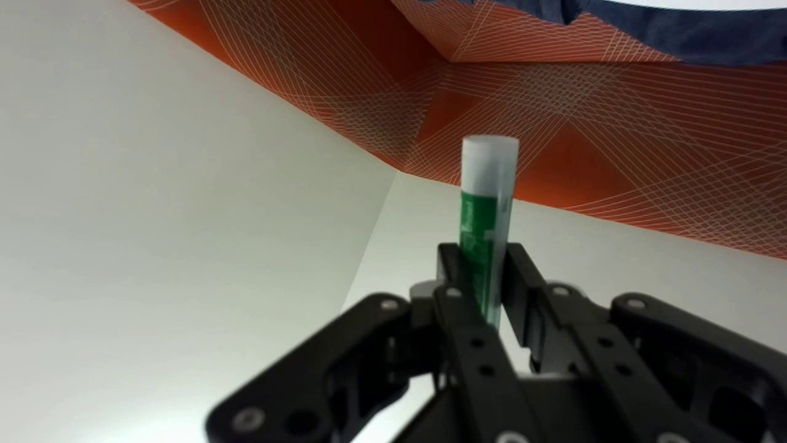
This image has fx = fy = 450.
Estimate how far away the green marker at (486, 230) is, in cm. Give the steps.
Real span ≈ 1.6 cm
Edge pixels: (459, 228), (507, 233)
Span in the image = √((507 - 459)² + (233 - 228)²) = 48 px
Depth = focal length · real span / span in the image = 450 · 1.6 / 48 = 15.0 cm
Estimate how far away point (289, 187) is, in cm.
132.1
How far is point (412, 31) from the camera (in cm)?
120.8
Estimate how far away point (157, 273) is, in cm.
110.5
